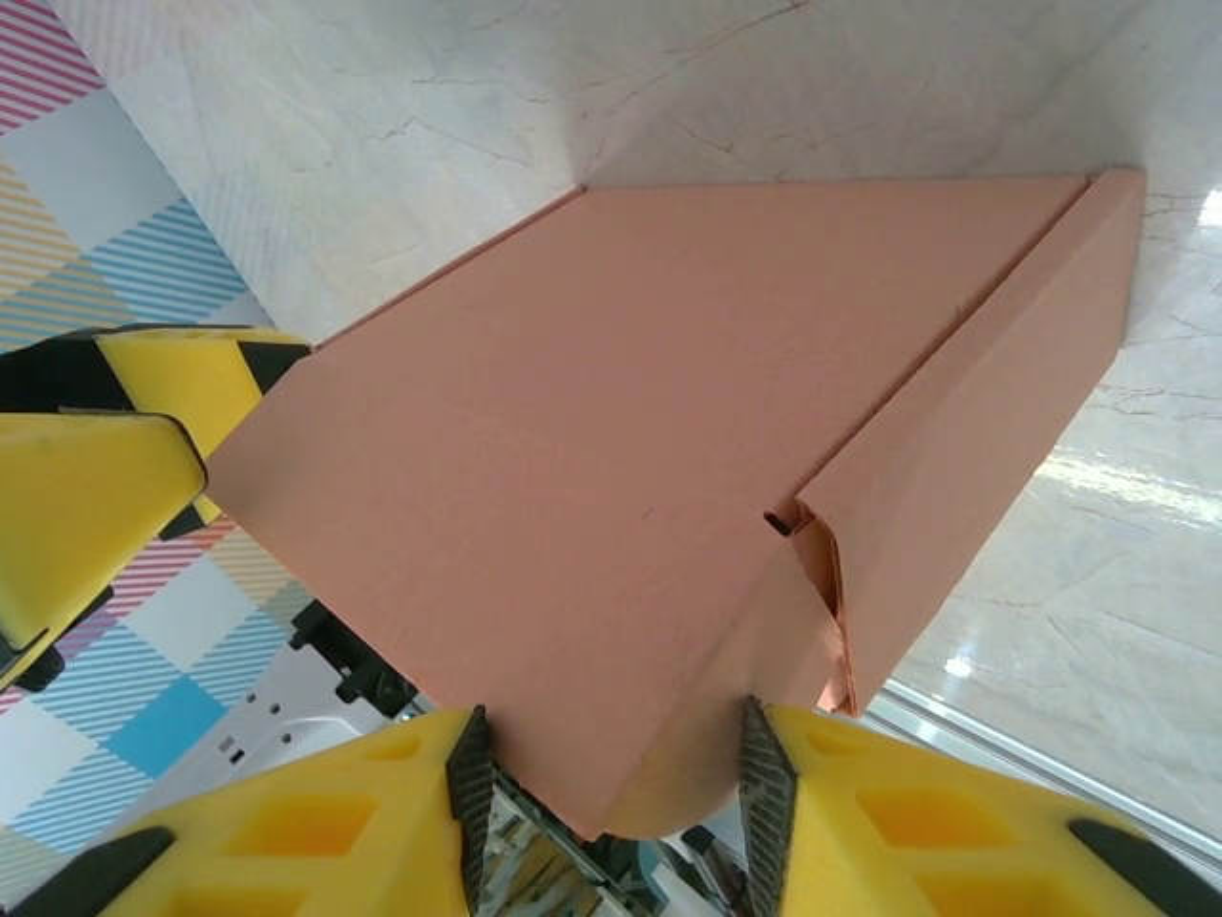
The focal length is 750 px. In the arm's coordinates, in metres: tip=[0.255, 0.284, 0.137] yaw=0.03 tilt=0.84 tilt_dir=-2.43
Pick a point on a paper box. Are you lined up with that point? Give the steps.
Paper box: at (669, 459)
Going straight down, the gripper lands at: (1035, 235)
Gap right in the image ≈ -0.020 m
Gap up in the image ≈ 0.005 m, ignoring height (the point only appears below the landing spot because of the viewpoint)
Image right, in the arm's axes = (cos(yaw), sin(yaw)) = (cos(0.03), sin(0.03)) = (1.000, 0.030)
Image up, in the arm's axes = (-sin(yaw), cos(yaw)) = (-0.030, 1.000)
Move = gap right × image right + gap up × image up = -0.020 × (1.000, 0.030) + 0.005 × (-0.030, 1.000) = (-0.020, 0.004) m
New position = tip + move = (0.255, 0.284) + (-0.020, 0.004) = (0.235, 0.288) m
Distance to move = √((-0.020)² + 0.004²) = 0.02040 m
Lined up (within 0.02 m)? 0.02040 ≥ 0.02, so no
